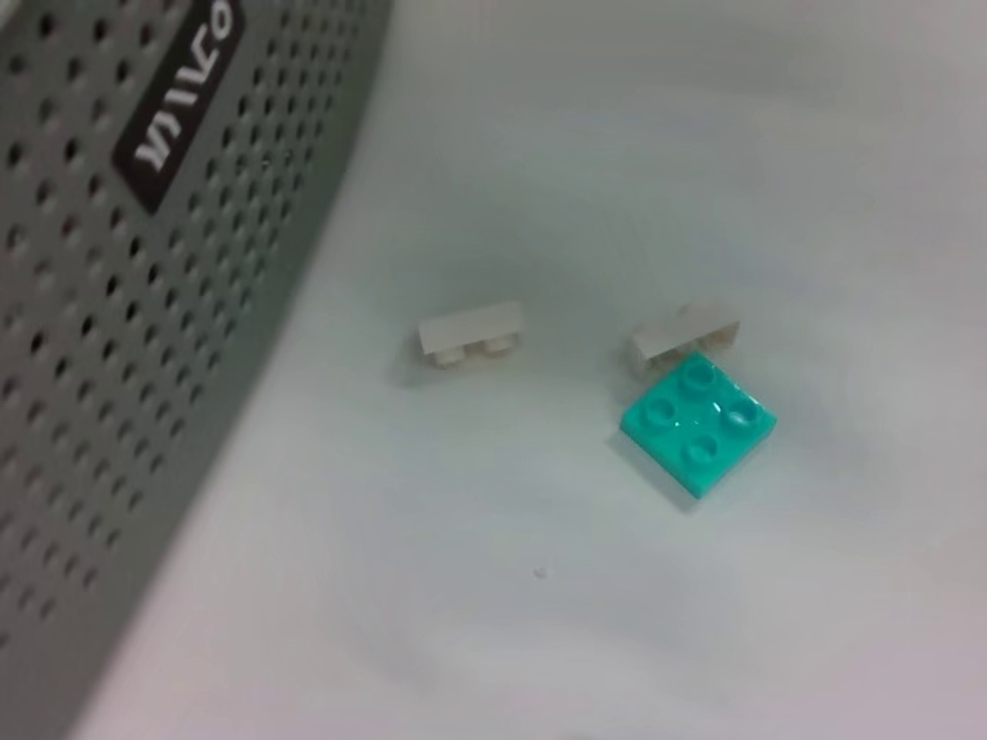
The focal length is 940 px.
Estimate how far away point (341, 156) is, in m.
0.315
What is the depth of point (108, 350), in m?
0.205
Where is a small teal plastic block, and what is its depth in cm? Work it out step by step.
Location: (697, 423)
Edge pixels: (658, 383), (737, 461)
Span in pixels = sqrt((737 - 658)^2 + (461 - 383)^2) = 111 px
Real span: about 3.1 cm
Depth = focal length * real span / span in pixels = 940 * 3.1 / 111 = 26.3 cm
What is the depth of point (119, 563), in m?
0.235
